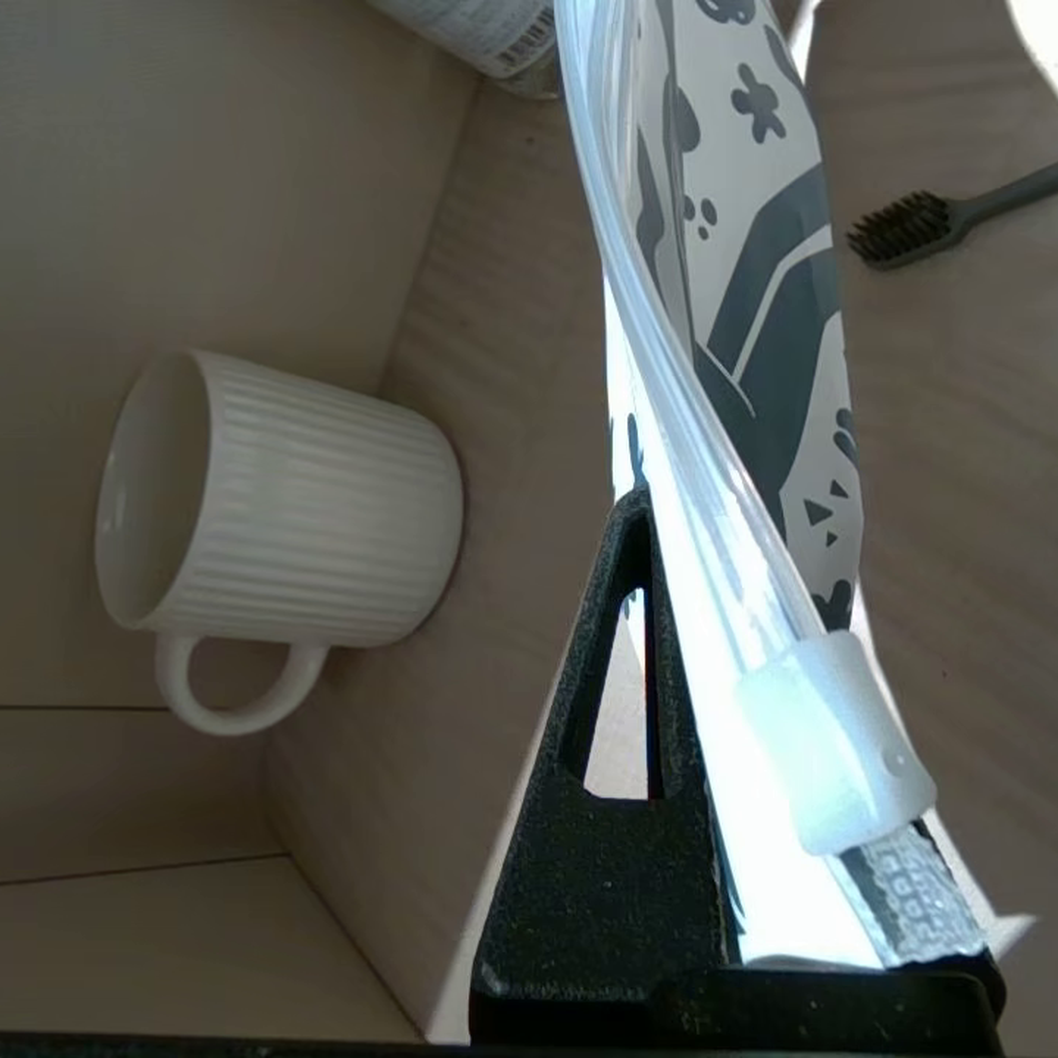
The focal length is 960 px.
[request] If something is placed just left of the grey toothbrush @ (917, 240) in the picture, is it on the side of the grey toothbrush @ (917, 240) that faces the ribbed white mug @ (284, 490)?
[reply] Yes.
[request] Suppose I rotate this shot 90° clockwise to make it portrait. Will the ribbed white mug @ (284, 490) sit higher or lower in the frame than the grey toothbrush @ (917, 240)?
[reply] Higher.
